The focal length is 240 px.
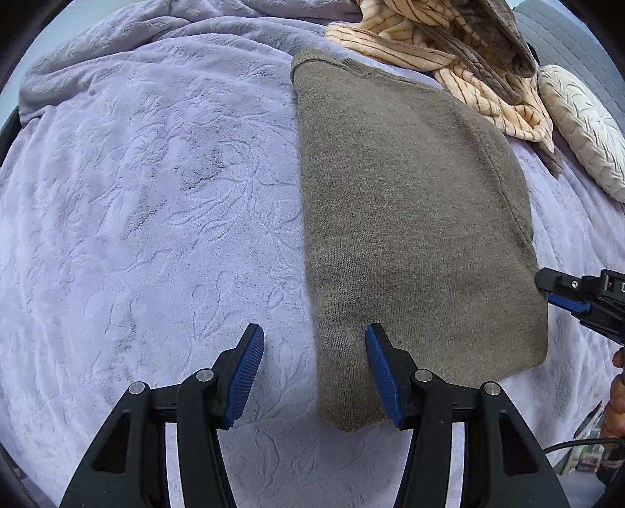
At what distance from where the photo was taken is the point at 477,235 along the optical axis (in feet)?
0.431

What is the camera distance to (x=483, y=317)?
0.130m

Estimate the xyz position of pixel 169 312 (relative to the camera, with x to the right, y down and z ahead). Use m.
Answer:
(-0.092, 0.031, 0.131)

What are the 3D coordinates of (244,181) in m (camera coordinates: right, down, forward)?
(-0.048, -0.057, 0.154)

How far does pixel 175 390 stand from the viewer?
0.068 meters

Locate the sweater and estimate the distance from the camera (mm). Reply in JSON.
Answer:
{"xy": [410, 219], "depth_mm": 123}

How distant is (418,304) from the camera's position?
0.122 metres

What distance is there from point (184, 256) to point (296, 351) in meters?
0.093

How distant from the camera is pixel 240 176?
0.154 meters

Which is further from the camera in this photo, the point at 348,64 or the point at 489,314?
the point at 348,64

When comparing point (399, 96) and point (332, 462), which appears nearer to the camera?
point (332, 462)

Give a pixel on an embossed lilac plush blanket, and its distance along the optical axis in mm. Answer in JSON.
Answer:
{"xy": [156, 195], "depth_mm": 143}

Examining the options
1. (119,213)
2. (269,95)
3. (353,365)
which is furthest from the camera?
(269,95)

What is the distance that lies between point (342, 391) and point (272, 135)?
0.181 m

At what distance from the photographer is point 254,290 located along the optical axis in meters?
0.141

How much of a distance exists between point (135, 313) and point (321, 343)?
125 millimetres

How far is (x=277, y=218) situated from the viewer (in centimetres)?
15.1

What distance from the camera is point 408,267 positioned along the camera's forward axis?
11.9 centimetres

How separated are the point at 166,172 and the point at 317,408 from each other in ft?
0.642
